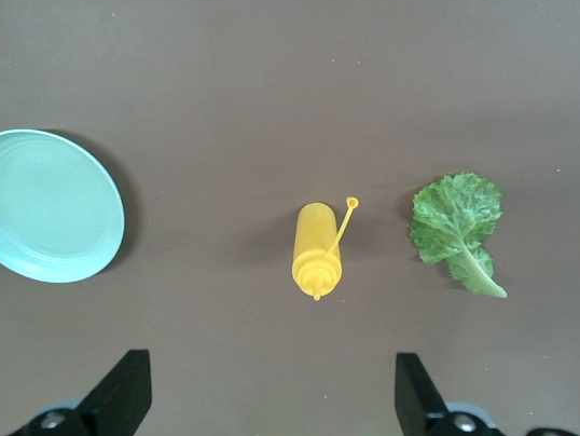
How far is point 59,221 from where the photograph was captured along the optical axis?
53.9 centimetres

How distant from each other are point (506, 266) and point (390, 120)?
0.252m

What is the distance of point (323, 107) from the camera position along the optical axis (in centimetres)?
47.6

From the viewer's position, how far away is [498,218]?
1.629 feet

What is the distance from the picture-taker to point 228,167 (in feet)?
1.665

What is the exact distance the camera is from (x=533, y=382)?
23.88 inches

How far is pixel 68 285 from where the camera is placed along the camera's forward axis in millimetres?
580

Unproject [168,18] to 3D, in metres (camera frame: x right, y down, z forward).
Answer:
(-0.131, -0.216, 0.450)

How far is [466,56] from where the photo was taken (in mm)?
448

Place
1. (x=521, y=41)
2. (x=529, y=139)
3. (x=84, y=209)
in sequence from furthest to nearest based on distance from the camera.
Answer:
(x=84, y=209) → (x=529, y=139) → (x=521, y=41)

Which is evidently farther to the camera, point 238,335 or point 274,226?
point 238,335

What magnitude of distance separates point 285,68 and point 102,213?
0.945 feet

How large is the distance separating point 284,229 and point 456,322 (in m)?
0.276

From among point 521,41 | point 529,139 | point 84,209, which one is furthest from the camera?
point 84,209

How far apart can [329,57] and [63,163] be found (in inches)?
13.40

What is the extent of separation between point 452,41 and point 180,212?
0.376m

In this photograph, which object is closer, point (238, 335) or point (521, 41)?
point (521, 41)

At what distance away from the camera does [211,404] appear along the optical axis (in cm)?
64.7

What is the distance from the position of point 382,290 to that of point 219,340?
0.241 meters

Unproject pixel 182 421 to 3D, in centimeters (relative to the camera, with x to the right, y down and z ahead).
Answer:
(-16.8, 31.9, 66.3)

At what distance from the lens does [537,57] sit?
17.50 inches

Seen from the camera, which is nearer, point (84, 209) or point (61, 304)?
point (84, 209)

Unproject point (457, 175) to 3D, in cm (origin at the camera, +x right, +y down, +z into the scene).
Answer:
(20.1, -5.1, 49.1)
